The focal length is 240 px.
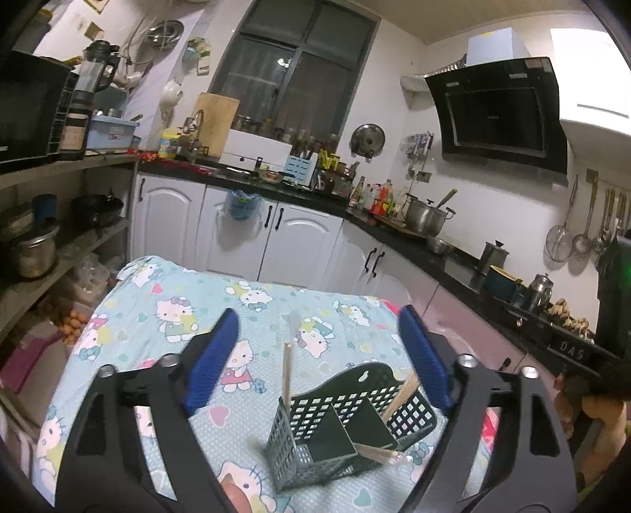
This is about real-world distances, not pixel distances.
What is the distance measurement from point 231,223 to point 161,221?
1.362 ft

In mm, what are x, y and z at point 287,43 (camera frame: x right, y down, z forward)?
(-239, -1781, 1500)

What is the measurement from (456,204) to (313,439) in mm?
1495

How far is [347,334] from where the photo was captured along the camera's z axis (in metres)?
0.54

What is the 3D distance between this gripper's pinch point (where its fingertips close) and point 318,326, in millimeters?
425

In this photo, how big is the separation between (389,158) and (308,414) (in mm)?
2111

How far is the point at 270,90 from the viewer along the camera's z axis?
1.67 m

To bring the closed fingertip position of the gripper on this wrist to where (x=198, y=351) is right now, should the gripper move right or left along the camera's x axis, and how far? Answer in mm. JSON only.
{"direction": "left", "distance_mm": 43}

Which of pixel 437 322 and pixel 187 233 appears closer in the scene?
pixel 437 322

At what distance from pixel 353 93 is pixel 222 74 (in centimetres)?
110.3

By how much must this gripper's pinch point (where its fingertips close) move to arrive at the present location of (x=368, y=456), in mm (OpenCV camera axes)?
(47, 147, 24)

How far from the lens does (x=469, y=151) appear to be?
44.77 inches

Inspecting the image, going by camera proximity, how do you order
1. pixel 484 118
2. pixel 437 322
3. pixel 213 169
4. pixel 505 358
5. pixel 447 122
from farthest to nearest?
pixel 213 169 > pixel 447 122 > pixel 484 118 > pixel 437 322 > pixel 505 358

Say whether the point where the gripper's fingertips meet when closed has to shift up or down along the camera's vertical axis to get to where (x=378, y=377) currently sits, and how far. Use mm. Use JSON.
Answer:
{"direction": "down", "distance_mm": 105}

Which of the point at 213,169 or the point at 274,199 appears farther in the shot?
the point at 213,169

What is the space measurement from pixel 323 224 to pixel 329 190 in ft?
1.63

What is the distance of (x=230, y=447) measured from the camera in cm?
21.3

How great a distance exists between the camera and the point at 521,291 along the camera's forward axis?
0.57 metres

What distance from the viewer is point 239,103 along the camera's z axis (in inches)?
59.20

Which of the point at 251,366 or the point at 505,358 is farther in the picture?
the point at 505,358

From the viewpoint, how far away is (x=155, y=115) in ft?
3.72

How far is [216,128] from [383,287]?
1.54m

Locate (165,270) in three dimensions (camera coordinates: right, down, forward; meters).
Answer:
(-0.364, 0.047, 0.512)

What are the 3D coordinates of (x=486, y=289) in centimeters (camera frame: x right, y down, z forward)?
(57.0, 12.7, 65.7)

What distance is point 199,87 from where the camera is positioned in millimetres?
1362

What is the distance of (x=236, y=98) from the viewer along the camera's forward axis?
1.61 metres

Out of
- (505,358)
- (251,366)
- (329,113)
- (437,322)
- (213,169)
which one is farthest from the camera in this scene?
(329,113)
